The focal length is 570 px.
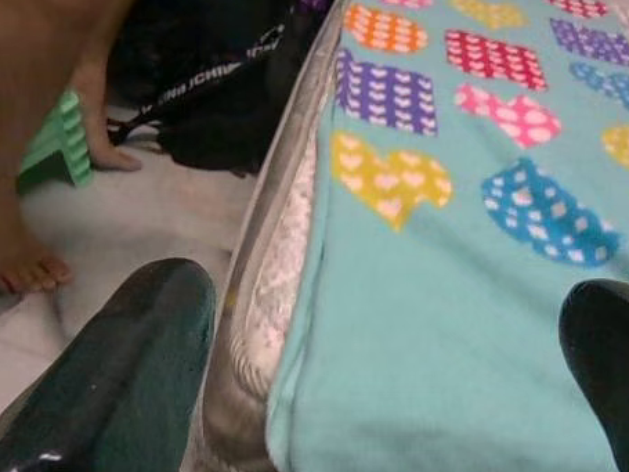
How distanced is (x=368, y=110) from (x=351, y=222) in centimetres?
19.7

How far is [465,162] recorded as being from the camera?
54.2 cm

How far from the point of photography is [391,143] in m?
0.545

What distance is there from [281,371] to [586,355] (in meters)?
0.252

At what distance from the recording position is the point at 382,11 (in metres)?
0.814

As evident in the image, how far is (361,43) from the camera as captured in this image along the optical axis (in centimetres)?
71.9

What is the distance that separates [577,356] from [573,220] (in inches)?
16.47

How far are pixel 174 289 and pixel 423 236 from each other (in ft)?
1.209

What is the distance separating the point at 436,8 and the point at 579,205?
483 millimetres

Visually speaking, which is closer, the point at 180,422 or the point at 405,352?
the point at 180,422

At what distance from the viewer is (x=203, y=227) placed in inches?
41.02

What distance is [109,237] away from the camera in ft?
3.242

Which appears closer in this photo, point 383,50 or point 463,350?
point 463,350

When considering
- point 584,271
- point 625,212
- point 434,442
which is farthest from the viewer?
point 625,212

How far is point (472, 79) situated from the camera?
2.287 feet

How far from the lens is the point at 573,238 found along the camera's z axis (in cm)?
46.8

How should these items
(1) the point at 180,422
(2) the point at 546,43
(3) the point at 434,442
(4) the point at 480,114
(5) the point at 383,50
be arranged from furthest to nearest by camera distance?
(2) the point at 546,43
(5) the point at 383,50
(4) the point at 480,114
(3) the point at 434,442
(1) the point at 180,422

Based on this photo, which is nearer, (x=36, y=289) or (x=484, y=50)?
(x=484, y=50)

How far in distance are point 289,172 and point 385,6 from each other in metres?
0.458

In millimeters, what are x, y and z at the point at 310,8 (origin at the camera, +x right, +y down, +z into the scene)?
(-7, -479, 1210)

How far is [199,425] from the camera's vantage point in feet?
1.181

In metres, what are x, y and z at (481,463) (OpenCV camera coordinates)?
(0.094, 0.128, 0.304)

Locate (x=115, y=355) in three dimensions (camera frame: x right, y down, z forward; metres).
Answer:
(-0.024, 0.014, 0.069)
